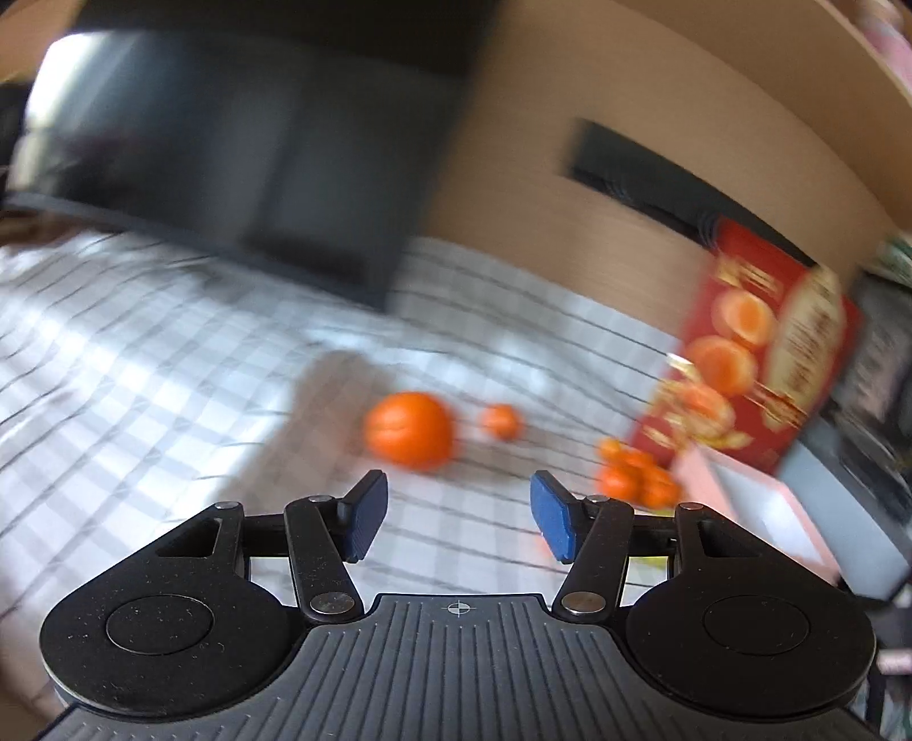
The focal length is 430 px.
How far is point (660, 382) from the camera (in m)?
0.537
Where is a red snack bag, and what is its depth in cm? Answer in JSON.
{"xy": [758, 354], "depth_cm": 46.1}
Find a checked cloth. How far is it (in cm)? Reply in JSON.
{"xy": [142, 354], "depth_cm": 28.6}
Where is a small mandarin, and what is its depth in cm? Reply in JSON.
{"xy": [502, 422], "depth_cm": 44.5}
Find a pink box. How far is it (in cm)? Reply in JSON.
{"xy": [758, 507], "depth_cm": 49.1}
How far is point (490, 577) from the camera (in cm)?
27.5
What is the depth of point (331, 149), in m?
0.367
